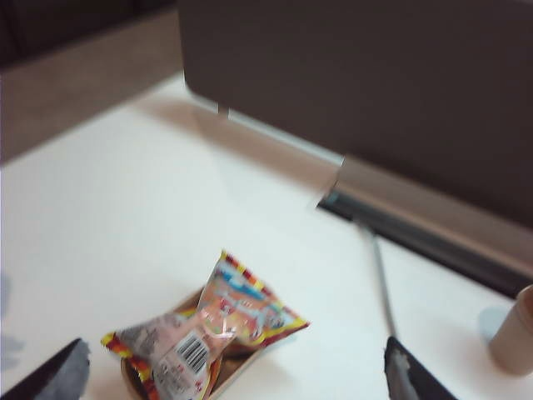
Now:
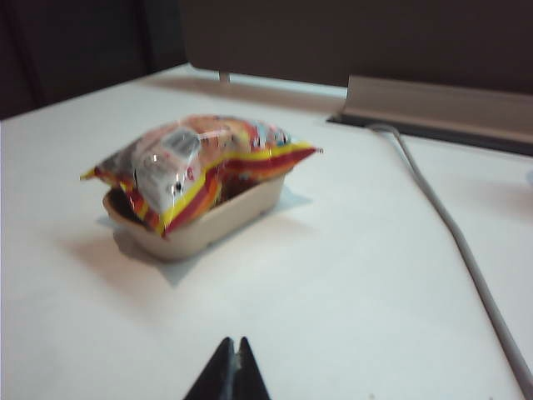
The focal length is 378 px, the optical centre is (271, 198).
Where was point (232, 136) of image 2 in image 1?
[235, 338]
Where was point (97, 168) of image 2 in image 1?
[115, 336]
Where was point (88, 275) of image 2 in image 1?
out of view
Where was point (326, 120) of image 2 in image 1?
[318, 204]
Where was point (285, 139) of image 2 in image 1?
[279, 322]
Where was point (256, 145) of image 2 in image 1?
[255, 335]
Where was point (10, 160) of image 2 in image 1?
[18, 239]
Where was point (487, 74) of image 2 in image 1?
[468, 189]
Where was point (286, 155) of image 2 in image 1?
[278, 334]
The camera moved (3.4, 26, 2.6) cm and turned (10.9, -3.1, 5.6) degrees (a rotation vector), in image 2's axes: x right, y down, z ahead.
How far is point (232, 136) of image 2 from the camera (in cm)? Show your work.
Same point in image 1: (235, 338)
Lens distortion: small
Without the rotation = (235, 338) rotated by (-10.9, 3.1, -5.6) degrees = (272, 429)
Disparity in y = 429 - 136 = 293 px
Pixels from centre = 429 - 198 = 231 px
Depth = (focal length × move down - pixels from centre × move ahead) / disparity = (378 × 26 - 231 × 2.6) / 293 = (9828 - 600.6) / 293 = 9227.4 / 293 = 31.5 cm
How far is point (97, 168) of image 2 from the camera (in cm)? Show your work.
Same point in image 1: (115, 336)
Lens distortion: small
Without the rotation = (115, 336) rotated by (-10.9, 3.1, -5.6) degrees = (143, 436)
Disparity in y = 436 - 168 = 268 px
Pixels from centre = 436 - 198 = 238 px
Depth = (focal length × move down - pixels from centre × move ahead) / disparity = (378 × 26 - 238 × 2.6) / 268 = (9828 - 618.8) / 268 = 9209.2 / 268 = 34.4 cm
